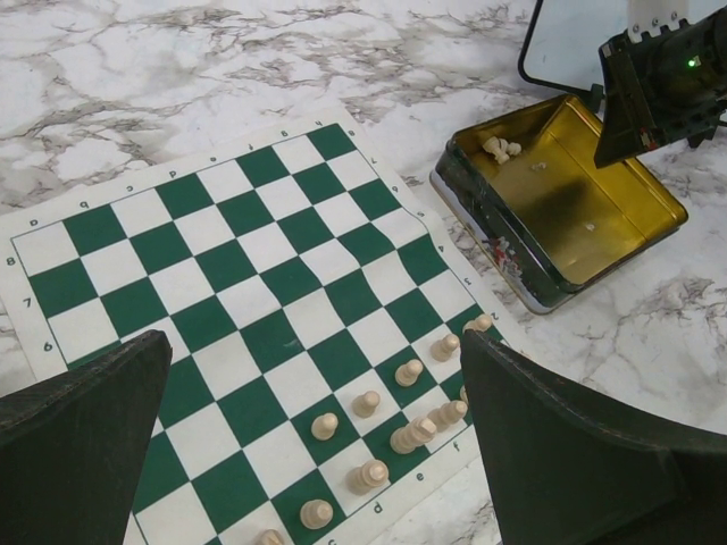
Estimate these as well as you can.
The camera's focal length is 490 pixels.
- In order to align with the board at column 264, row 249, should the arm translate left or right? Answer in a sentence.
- I'm going with left.
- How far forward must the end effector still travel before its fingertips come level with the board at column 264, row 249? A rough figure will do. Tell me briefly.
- The board at column 264, row 249: 8 inches.
